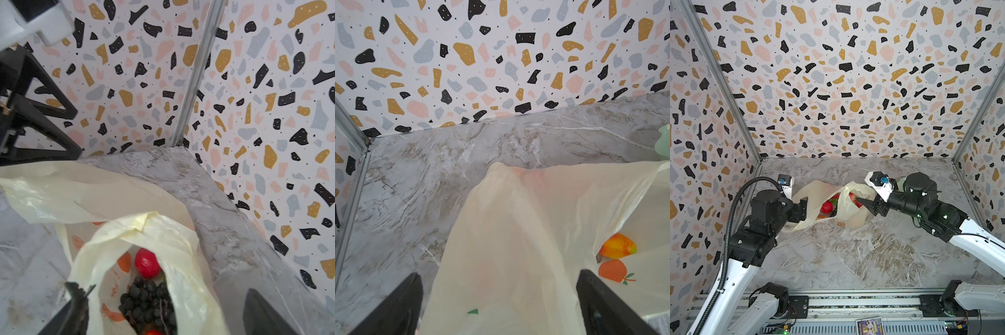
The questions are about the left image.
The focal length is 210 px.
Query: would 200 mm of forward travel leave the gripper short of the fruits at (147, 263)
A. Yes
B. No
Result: A.
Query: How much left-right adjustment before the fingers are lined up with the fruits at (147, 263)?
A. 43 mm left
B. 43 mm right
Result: A.
